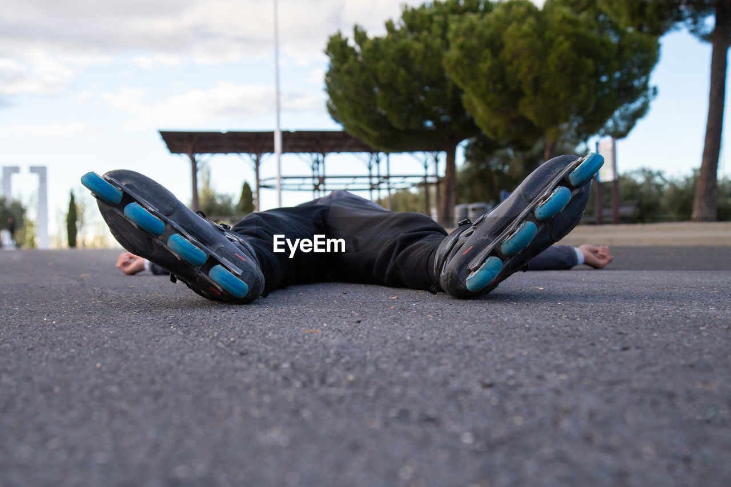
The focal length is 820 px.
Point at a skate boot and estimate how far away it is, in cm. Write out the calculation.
Pixel: (176, 237)
Endpoints: (84, 176), (260, 294)
Size in pixels = √((260 - 84)² + (294 - 176)²) = 212 px
Real size ≈ 29.7 cm
Depth = focal length × real size / size in pixels = 820 × 29.7 / 212 = 114.9 cm
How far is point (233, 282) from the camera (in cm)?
116.7
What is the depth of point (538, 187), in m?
1.15
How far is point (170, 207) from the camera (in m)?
1.15
